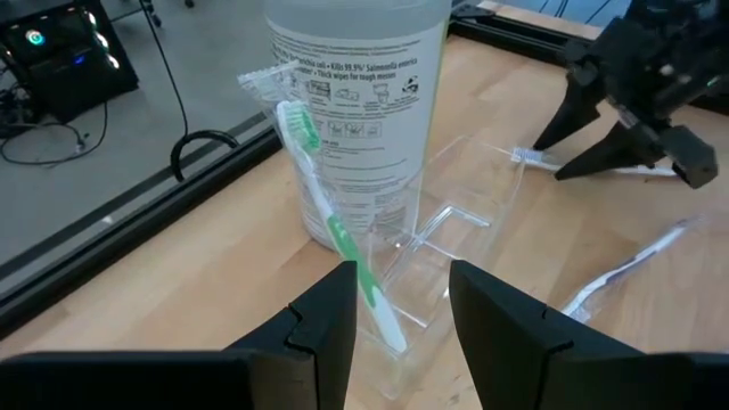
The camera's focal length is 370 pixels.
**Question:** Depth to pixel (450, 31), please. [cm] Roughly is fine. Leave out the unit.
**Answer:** 61

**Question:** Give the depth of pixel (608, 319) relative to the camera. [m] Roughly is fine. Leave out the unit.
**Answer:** 0.28

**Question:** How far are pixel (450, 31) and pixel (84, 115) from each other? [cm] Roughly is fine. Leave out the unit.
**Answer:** 210

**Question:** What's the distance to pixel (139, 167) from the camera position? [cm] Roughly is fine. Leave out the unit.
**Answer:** 164

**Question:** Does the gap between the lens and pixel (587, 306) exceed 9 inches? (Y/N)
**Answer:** Y

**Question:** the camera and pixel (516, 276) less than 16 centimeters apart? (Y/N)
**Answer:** N

